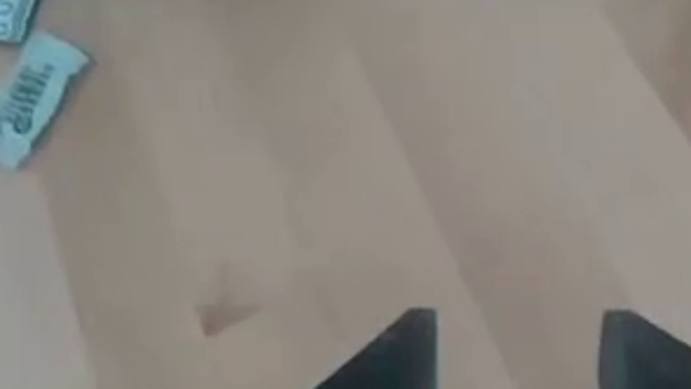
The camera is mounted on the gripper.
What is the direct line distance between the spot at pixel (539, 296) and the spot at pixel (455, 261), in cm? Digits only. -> 3.2
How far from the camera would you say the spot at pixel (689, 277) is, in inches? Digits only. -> 9.3
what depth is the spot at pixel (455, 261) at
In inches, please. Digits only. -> 10.4
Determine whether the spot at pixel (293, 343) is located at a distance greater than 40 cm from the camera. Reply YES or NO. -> NO
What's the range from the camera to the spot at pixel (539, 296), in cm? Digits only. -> 25.1
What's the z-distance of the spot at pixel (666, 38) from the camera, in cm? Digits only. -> 27.3
